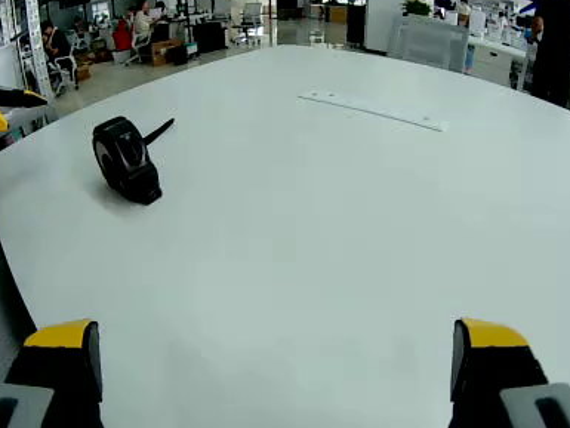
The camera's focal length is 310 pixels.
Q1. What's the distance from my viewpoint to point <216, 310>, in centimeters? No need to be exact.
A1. about 23 centimeters

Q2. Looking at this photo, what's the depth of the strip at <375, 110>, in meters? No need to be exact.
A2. about 0.55 meters

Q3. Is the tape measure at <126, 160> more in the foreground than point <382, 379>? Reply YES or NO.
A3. NO

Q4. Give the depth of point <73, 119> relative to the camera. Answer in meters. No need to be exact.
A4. about 0.56 meters

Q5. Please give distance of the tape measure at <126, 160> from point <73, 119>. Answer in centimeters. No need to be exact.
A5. about 43 centimeters

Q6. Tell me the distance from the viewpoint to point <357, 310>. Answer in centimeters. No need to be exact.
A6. about 23 centimeters

